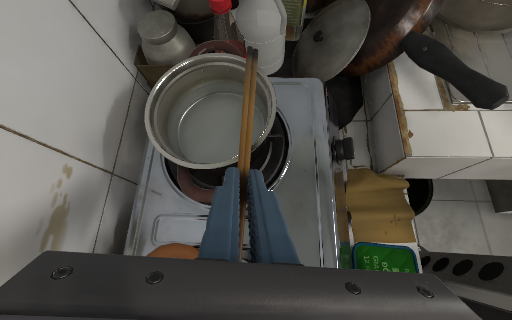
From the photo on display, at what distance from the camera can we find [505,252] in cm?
101.8

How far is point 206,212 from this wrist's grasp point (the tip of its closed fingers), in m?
0.20

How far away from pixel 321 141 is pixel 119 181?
0.37 m

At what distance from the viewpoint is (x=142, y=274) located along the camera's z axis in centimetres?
6.5

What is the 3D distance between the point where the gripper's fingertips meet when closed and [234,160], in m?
0.08

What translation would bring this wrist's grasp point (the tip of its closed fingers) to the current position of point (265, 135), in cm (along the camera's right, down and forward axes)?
(2.4, -5.0, 8.8)

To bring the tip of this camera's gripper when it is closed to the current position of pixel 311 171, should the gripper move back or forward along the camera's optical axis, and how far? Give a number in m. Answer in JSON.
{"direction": "forward", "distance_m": 0.185}

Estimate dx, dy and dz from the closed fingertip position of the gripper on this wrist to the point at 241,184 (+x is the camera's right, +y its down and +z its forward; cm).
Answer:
(-0.1, 0.3, 0.2)

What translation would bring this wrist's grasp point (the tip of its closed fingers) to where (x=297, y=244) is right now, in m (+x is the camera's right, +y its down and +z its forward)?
(0.076, 0.111, 0.148)

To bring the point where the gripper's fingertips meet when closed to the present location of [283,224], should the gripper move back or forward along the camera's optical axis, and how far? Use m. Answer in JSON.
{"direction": "back", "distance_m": 0.086}

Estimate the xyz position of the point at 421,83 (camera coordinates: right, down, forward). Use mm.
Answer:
(303, -140, 422)

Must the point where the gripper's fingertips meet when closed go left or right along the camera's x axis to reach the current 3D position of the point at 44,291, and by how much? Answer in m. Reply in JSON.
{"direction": "left", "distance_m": 0.040}

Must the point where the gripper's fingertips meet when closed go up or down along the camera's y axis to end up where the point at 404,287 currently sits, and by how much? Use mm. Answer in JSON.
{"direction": "down", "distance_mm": 22}

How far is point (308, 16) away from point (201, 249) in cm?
71.2

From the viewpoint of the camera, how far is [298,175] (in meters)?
0.39

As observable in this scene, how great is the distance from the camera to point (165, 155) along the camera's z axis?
0.967ft

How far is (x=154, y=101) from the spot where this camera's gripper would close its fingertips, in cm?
20.9

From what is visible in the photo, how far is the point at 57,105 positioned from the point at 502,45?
751mm

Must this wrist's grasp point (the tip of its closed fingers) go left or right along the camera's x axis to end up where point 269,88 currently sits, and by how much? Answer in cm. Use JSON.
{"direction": "right", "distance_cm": 3.0}

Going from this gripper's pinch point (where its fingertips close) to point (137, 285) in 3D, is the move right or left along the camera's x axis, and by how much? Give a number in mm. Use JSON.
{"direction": "left", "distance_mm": 20}
